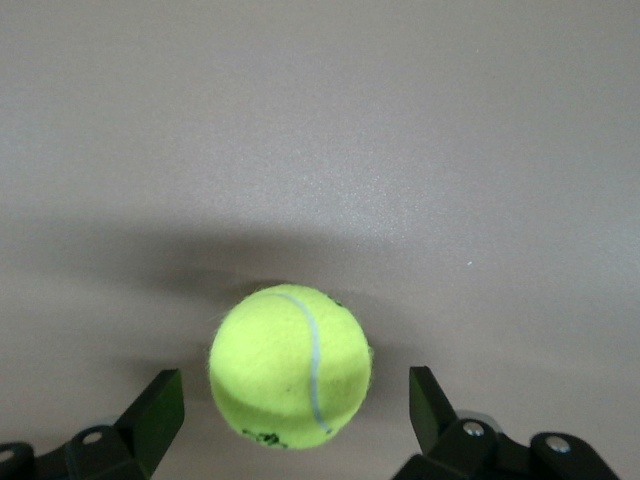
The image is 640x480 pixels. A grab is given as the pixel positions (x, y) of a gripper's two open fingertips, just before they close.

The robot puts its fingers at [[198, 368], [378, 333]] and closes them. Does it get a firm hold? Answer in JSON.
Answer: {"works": true}

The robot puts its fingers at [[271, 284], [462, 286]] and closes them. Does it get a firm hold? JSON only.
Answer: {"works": false, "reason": "finger_hits_object"}

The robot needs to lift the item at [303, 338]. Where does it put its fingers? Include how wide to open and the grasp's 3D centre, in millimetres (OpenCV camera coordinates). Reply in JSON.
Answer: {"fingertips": [[190, 355], [388, 351]], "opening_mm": 87, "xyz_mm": [-14, 49, 170]}

